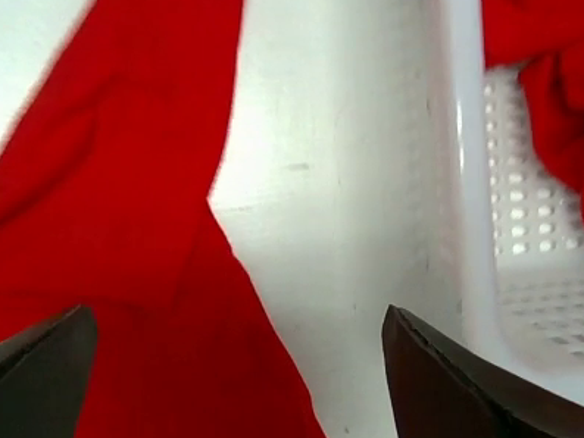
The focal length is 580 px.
What is the projected distance from the fingertips to the red cloth at (197, 432) along the approach direction in millimetres? Roughly is fine. About 28 mm
By how much, and which way, is the red cloth at (197, 432) off to the side of the gripper in millimetres? Roughly is fine. 25 mm to the left
